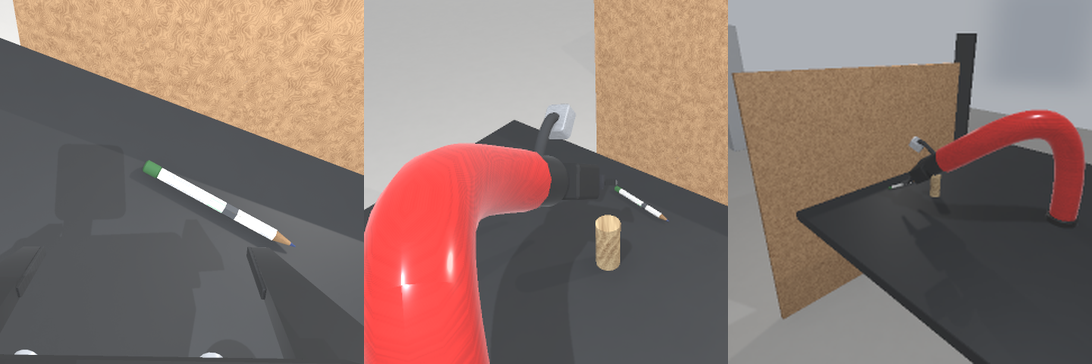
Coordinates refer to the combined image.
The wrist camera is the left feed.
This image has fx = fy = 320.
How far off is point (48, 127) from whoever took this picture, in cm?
22
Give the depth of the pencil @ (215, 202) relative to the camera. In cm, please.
21
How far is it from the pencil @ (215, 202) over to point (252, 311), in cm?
7
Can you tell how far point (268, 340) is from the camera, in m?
0.19
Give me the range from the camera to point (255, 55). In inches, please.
21
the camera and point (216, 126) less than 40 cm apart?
yes
